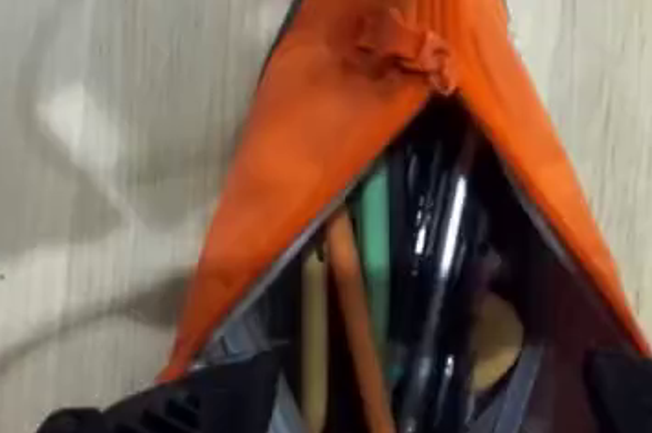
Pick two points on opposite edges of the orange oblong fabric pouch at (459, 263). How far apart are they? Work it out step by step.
Physical size ≈ 12.5 cm
Edge pixels: (199, 263), (612, 263)
Size in the image = 612 − 199 = 413 px
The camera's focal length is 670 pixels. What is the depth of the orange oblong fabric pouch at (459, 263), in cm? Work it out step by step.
Depth = focal length × physical size / size in the image = 670 × 12.5 / 413 = 20.3 cm
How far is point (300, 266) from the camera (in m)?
0.255
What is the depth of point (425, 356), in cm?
24.3
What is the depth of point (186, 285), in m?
0.265
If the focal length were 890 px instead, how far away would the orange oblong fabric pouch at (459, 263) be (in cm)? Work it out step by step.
Depth = focal length × physical size / size in the image = 890 × 12.5 / 413 = 26.9 cm
